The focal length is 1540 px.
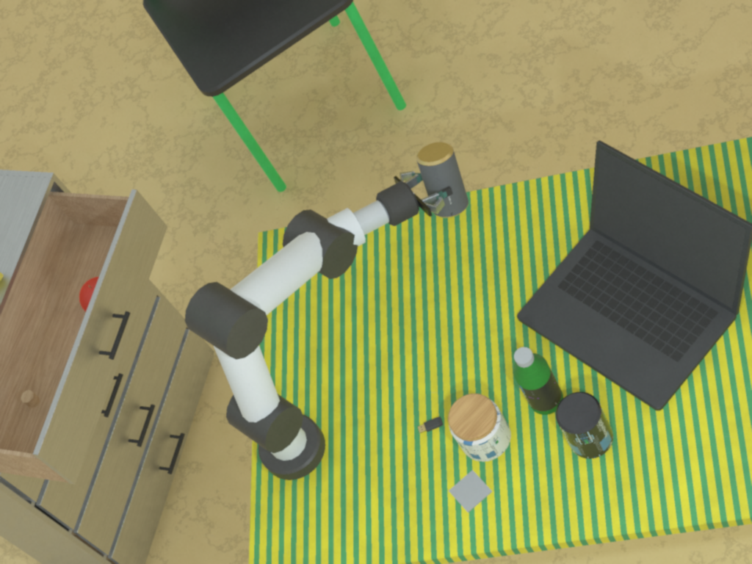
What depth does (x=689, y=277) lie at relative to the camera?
8.548 ft

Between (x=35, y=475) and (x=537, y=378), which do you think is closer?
(x=537, y=378)

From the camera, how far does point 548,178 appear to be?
2.833 meters

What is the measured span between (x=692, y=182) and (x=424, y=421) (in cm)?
63.7

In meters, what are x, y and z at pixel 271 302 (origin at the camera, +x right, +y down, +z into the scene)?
(-0.166, 0.032, 2.456)

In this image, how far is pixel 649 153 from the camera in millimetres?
3732

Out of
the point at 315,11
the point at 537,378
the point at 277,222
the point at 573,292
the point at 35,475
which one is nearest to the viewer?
the point at 537,378

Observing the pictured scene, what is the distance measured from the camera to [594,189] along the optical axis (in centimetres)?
267.5

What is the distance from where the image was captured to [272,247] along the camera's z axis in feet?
9.701

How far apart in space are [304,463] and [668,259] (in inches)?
28.10

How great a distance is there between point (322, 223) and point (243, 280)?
22.2 cm

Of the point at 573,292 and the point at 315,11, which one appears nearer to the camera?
the point at 573,292

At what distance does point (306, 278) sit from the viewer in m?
2.554

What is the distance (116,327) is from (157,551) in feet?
2.553

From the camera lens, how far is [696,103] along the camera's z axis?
3759 millimetres

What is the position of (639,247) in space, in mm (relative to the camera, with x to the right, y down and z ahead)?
(454, -60, 2662)

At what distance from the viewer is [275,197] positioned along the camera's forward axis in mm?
4033
